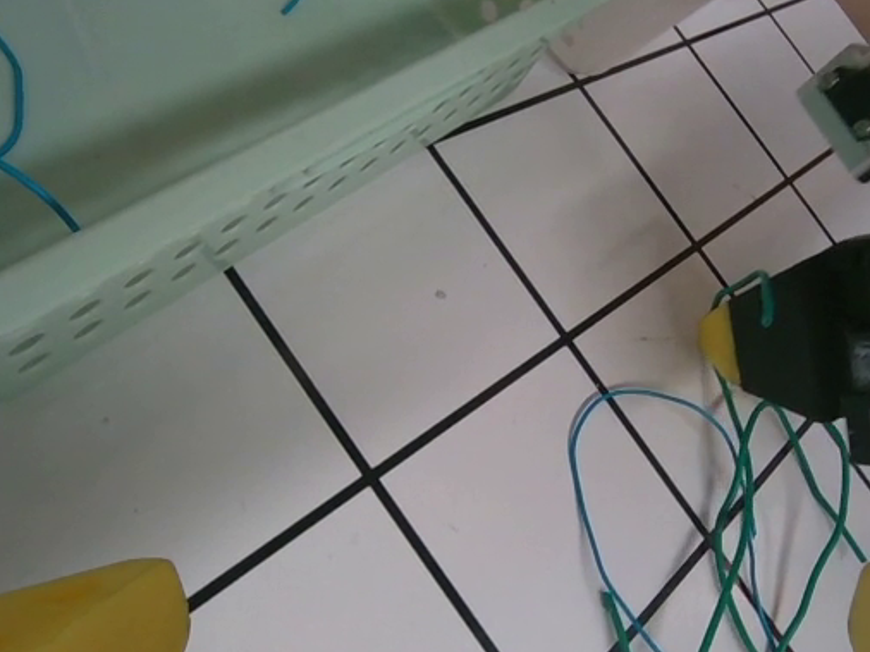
[request] how to center the jaws on the pale mint perforated plastic basket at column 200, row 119? left or right, up or down, how much
[reply] Left: 111 mm / up: 38 mm.
[request] Project the fingertip-to-pale mint perforated plastic basket vector onto the approach axis: how long is it?
[reply] Approximately 179 mm.
